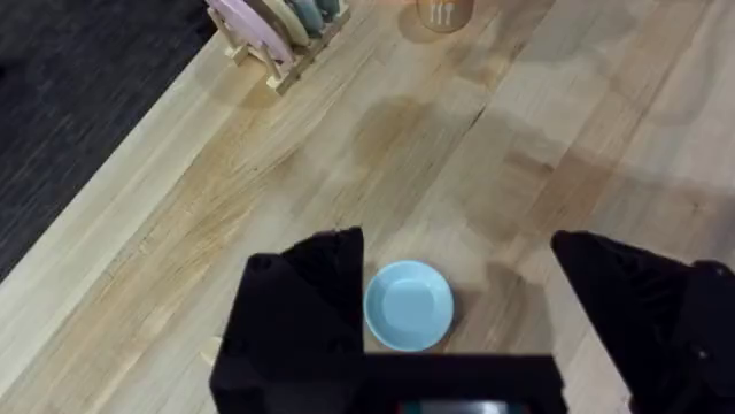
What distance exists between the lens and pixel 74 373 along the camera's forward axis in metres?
0.397

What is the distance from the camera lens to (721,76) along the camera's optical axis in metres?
0.408

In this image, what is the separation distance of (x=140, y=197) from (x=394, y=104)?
0.286m

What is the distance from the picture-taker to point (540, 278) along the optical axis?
0.373 m

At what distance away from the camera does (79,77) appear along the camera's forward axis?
1603 millimetres

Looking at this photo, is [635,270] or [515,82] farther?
[515,82]

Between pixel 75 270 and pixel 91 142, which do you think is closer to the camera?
pixel 75 270

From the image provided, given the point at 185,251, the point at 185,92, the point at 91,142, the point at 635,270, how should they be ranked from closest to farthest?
1. the point at 635,270
2. the point at 185,251
3. the point at 185,92
4. the point at 91,142

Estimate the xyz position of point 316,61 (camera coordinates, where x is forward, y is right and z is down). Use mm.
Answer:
(467, -53, -167)

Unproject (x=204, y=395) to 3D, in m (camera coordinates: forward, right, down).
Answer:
(0.378, -0.144, 0.166)

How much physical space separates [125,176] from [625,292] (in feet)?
1.547

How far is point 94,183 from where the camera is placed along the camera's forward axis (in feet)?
1.489

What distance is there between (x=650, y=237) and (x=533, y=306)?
12.3 centimetres

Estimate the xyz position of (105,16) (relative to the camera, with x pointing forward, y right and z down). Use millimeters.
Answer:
(1672, -1036, -777)

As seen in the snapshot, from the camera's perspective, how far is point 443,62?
44.8cm

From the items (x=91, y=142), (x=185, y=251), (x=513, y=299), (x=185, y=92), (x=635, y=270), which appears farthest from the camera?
(x=91, y=142)

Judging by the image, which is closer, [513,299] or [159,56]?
[513,299]

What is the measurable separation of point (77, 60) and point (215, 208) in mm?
1642

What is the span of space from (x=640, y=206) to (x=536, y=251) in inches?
4.07

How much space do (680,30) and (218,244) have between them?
1.695 feet

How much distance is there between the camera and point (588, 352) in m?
0.352

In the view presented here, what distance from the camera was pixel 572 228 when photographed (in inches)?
15.10

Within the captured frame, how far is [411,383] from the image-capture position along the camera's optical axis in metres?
0.086
